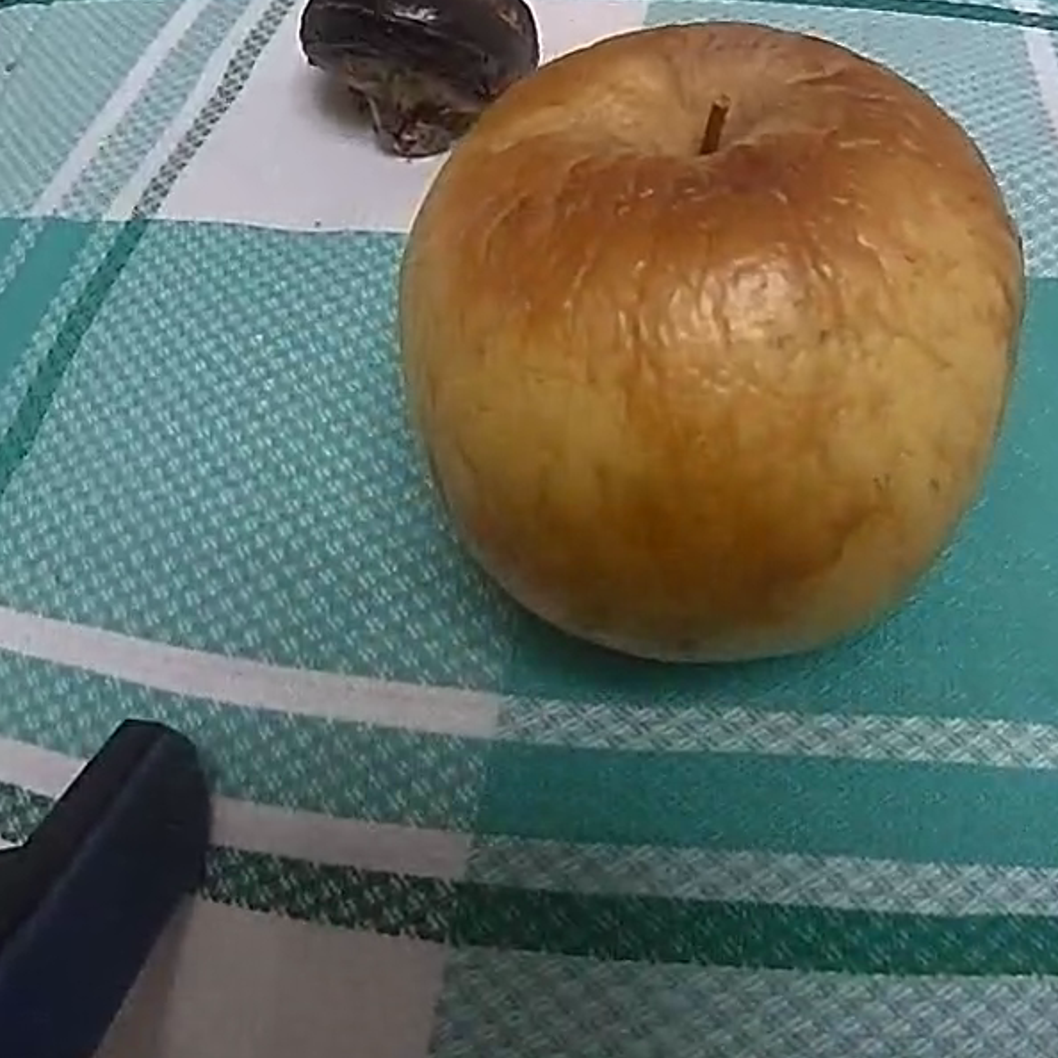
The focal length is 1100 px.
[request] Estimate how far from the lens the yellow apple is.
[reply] Looks like 0.088 meters.
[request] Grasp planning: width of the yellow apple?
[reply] Just about 0.057 meters.
